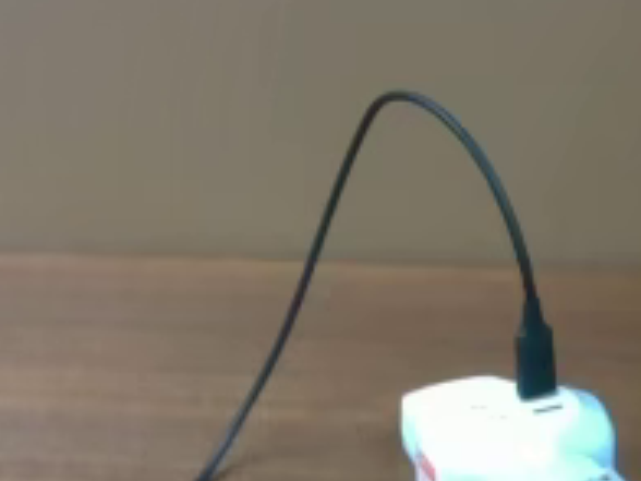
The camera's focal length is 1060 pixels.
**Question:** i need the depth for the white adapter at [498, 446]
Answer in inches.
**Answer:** The white adapter at [498, 446] sits about 14.3 inches away.

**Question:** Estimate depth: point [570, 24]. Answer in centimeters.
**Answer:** About 58.4 centimeters.

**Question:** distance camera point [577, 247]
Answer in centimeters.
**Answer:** I'd say 63.6 centimeters.

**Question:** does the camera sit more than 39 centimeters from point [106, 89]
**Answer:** yes

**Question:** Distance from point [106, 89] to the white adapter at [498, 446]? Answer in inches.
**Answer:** Approximately 15.1 inches.

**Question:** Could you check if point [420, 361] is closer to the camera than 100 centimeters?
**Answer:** yes

